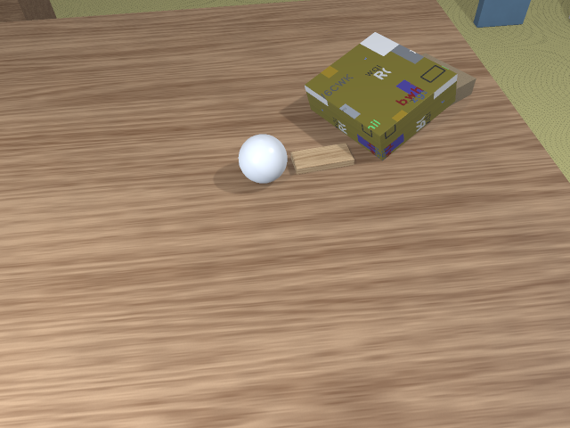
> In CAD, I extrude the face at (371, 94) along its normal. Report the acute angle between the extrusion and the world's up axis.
15°.
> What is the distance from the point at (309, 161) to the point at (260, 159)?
5.6 centimeters.
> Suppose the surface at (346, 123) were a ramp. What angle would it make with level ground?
75°.
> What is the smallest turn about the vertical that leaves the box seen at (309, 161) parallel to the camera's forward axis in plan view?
80°.
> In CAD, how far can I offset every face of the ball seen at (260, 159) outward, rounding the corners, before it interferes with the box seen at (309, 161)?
1.1 centimeters.
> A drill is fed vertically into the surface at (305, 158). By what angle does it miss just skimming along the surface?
90°.
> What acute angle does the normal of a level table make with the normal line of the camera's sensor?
43°.
